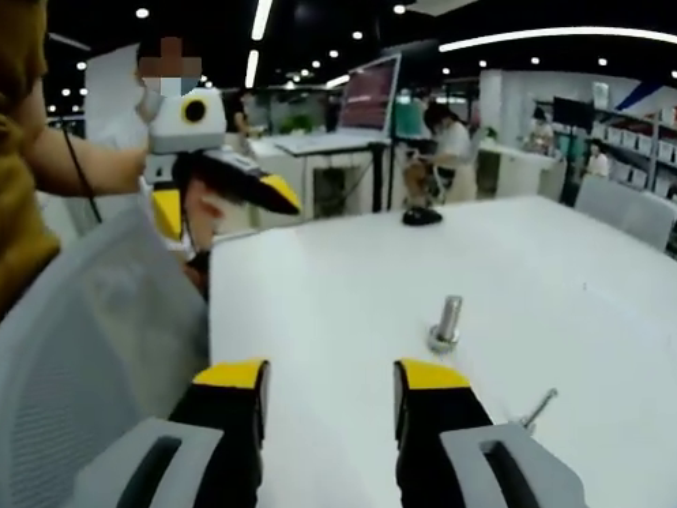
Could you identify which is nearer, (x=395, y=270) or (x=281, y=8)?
(x=395, y=270)

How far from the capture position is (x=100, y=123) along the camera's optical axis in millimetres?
2473

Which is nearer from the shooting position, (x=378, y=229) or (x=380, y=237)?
(x=380, y=237)

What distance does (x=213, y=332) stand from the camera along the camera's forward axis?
31.9 cm

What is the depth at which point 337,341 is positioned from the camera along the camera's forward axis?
31.9 centimetres

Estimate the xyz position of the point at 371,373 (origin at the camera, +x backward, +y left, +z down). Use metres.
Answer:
(-0.276, -0.034, 0.122)

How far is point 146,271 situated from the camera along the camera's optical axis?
26.5 cm

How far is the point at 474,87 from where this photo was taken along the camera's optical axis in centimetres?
439.5

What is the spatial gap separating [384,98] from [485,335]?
0.68m

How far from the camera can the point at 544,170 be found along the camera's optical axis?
107.55 inches

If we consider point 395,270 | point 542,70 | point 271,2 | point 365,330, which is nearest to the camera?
point 365,330

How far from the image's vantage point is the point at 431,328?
12.78 inches

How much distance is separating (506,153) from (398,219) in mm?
3121

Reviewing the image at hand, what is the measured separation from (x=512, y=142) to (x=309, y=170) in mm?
3934

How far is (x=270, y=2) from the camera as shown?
94.73 inches

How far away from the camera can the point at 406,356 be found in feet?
0.97

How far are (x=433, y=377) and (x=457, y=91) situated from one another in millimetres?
5930

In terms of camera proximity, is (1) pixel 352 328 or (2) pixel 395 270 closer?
(1) pixel 352 328

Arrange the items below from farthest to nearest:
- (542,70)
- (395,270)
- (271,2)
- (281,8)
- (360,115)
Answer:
(542,70), (281,8), (271,2), (360,115), (395,270)

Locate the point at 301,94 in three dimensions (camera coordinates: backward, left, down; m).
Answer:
(-4.368, 0.605, -2.713)

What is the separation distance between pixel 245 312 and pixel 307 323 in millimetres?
84

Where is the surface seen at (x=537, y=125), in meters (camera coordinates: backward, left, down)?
(-3.142, -2.915, -1.771)

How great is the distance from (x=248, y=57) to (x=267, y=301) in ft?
16.46
